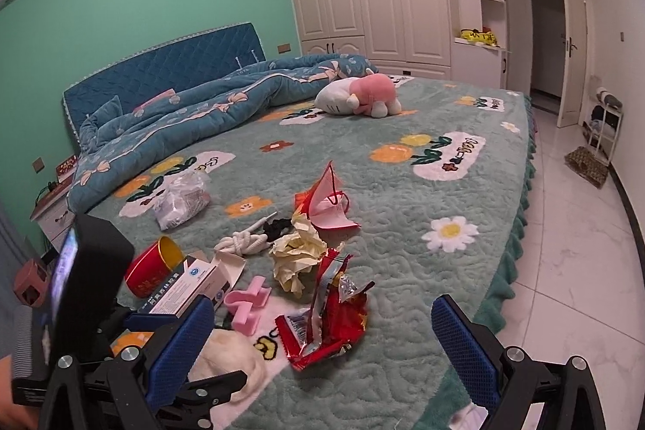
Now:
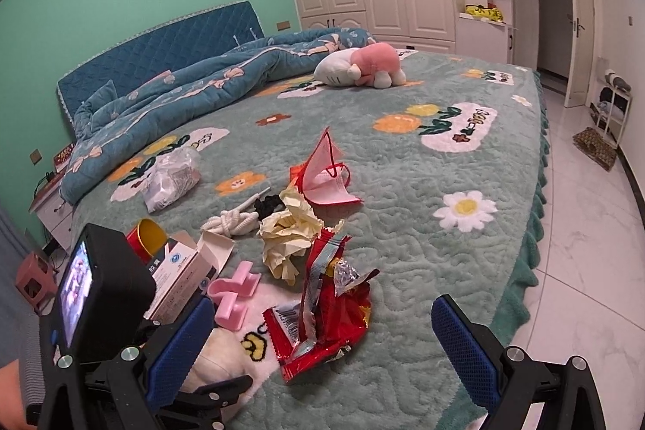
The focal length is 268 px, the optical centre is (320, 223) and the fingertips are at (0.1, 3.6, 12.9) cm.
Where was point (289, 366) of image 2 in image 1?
[298, 363]
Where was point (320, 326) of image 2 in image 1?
[326, 328]
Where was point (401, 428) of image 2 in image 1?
[393, 413]
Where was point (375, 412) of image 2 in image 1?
[372, 401]
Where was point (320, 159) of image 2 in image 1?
[323, 189]
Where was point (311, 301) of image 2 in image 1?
[320, 307]
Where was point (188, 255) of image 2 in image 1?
[206, 269]
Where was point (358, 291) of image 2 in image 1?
[357, 300]
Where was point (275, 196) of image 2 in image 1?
[282, 220]
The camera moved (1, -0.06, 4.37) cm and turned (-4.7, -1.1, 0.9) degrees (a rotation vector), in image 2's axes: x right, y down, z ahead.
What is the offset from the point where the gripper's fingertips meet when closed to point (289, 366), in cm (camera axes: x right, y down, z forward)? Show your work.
In image 1: (298, 363)
Lens distortion: large, but it has little effect on this depth
With the camera's turn undone = (298, 363) rotated by (4.7, 1.1, -0.9) degrees = (306, 336)
Disparity in y = 336 - 366 = -30 px
Pixels from centre = 336 - 223 = 113 px
Depth = (focal length · move down - pixels from centre · move ahead) / disparity = (268 · (-0.06) - 113 · 4.37) / (-30) = (-16.08 - 493.81) / (-30) = -509.89 / (-30) = 17.0 cm
Right of the camera ≈ -2.2 cm
Down from the camera ≈ 10.2 cm
Offset = (right, down, depth) - fingertips = (-2.2, 10.2, 17.0) - (0.1, 3.6, 12.9) = (-2.3, 6.6, 4.1) cm
Is that point where the fingertips would close? no
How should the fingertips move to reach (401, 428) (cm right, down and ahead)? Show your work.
In image 1: (393, 413)
Lens distortion: too large to triangulate
Depth ≈ 12.9 cm
Right of the camera ≈ 5.2 cm
Down from the camera ≈ 13.3 cm
Offset = (right, down, depth) - fingertips = (5.2, 13.3, 12.9) - (0.1, 3.6, 12.9) = (5.1, 9.7, 0.0) cm
Is that point where the fingertips would close? no
